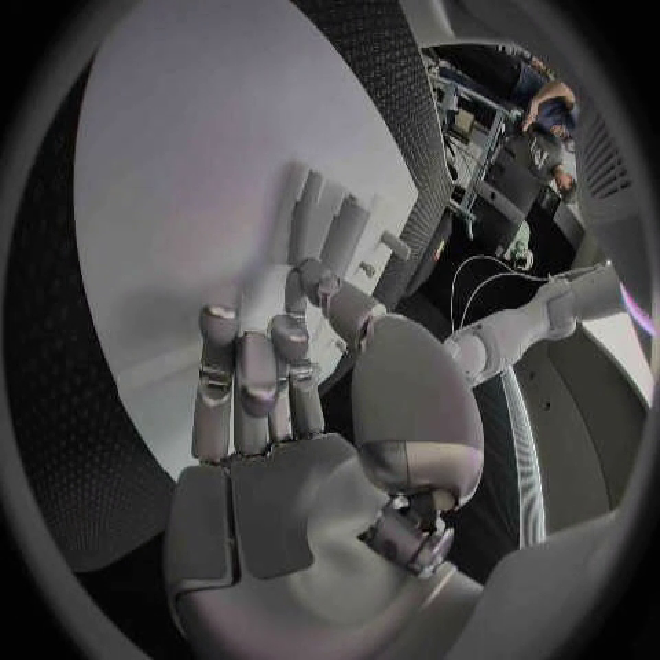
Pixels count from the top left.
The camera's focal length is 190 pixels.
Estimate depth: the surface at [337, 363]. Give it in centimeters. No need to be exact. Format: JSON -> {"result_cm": 48}
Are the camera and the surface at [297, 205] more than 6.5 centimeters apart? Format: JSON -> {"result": true}
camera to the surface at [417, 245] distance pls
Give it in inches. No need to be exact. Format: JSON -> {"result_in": 19}
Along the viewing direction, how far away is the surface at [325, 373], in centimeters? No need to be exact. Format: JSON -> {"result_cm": 41}
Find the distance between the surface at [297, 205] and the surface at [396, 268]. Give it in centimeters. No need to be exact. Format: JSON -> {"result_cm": 37}
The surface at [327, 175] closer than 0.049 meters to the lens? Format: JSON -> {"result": false}
